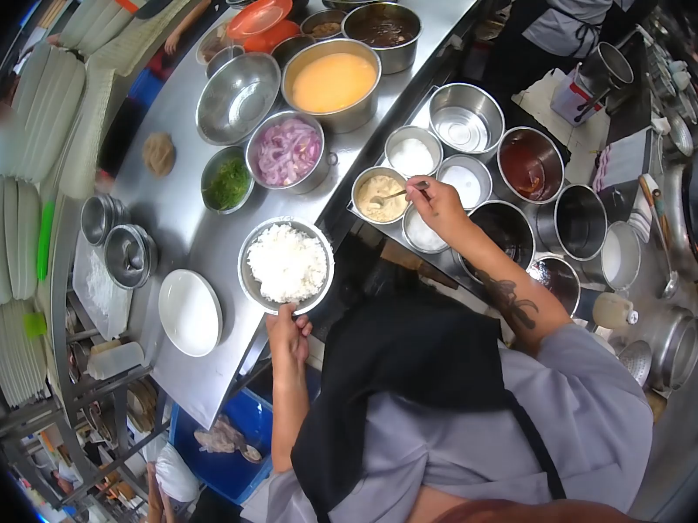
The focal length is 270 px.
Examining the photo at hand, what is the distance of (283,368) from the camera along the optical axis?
1.348 ft

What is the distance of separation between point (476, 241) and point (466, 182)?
0.851 feet

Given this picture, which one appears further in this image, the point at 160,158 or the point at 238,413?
the point at 238,413

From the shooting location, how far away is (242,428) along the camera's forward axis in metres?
1.488

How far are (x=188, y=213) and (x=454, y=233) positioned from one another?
2.070 ft

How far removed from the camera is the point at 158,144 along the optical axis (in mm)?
590

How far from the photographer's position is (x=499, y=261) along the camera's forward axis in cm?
36.3

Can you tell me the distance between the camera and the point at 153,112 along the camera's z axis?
2.092 feet

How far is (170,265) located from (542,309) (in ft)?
2.818

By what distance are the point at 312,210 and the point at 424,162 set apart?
0.945 ft

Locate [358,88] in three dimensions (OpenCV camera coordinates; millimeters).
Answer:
(15, -357, 476)

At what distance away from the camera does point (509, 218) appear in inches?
21.96

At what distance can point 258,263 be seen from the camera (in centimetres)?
47.5

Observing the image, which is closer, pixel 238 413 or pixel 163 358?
pixel 163 358

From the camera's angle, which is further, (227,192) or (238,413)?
(238,413)

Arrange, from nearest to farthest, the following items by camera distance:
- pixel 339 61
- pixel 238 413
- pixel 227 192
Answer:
pixel 339 61 < pixel 227 192 < pixel 238 413

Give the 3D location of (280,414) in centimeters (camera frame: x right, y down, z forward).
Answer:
(-11.9, 26.0, 39.5)

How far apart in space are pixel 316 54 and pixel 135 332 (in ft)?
3.171

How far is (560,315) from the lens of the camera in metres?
0.320

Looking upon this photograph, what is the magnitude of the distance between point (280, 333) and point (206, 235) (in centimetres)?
35.7

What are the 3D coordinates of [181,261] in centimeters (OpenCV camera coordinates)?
(-45.4, 0.3, 63.0)

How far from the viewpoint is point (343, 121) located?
529 millimetres

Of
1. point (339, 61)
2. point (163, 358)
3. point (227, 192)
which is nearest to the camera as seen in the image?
point (339, 61)
